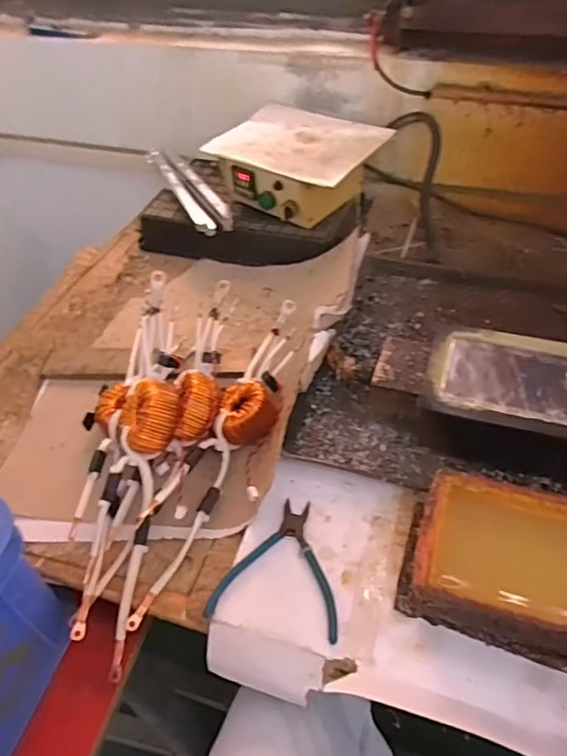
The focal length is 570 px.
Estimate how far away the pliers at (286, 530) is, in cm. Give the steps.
Opposite edges: (308, 503), (207, 619)
Actual size across the line of sight ≈ 15.4 cm
Apparent size = √((308 - 207)² + (619 - 503)²) = 154 px
Depth = focal length · actual size / apparent size = 570 · 15.4 / 154 = 57.0 cm
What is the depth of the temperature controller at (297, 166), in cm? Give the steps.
Opposite edges: (199, 147), (362, 182)
Actual size across the line of sight ≈ 27.4 cm
Apparent size = √((362 - 199)² + (182 - 147)²) = 167 px
Depth = focal length · actual size / apparent size = 570 · 27.4 / 167 = 93.5 cm
